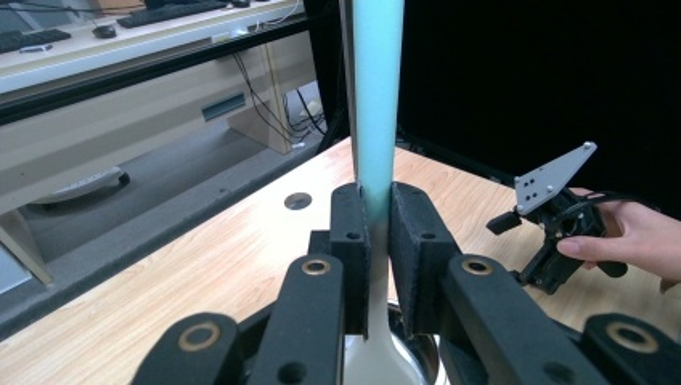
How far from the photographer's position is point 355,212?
3.45 inches

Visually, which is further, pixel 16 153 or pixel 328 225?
pixel 16 153

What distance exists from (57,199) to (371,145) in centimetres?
202.8

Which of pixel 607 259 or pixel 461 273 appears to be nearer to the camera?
pixel 461 273

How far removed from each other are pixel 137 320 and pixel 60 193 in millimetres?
1576

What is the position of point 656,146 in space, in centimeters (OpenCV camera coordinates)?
(68.2, -10.0, 74.8)

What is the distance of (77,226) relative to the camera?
156.8cm

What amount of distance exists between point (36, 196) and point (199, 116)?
64.6 cm

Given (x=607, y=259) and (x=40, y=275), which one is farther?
(x=40, y=275)

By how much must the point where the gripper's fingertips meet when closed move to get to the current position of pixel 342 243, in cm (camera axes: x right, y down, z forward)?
(-0.9, 0.4, -3.7)

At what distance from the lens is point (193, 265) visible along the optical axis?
51.6 cm

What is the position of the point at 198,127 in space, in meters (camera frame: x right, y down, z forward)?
(-0.627, -0.288, 1.531)

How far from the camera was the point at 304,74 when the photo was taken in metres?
1.817

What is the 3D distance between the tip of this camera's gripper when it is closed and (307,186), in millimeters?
541

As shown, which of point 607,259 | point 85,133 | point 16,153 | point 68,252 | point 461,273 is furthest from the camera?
point 68,252

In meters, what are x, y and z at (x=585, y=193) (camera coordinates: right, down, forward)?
(0.272, 0.001, 0.385)

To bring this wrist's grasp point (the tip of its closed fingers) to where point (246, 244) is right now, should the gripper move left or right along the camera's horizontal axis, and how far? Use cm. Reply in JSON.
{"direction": "left", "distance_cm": 15.6}

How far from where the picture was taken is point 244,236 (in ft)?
1.829

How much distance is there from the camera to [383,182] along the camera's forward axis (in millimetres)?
97

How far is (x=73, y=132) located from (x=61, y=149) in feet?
0.237

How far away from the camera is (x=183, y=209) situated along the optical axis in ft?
5.276

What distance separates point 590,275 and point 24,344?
71.9cm

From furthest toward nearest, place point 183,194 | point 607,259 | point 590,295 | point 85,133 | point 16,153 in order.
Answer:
point 183,194 → point 85,133 → point 16,153 → point 590,295 → point 607,259

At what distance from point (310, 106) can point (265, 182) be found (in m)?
0.704

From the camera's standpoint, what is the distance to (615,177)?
83.4 centimetres

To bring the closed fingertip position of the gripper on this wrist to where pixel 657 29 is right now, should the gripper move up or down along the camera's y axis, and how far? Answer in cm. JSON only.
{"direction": "up", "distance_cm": 31.4}

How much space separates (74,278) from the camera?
4.348 ft
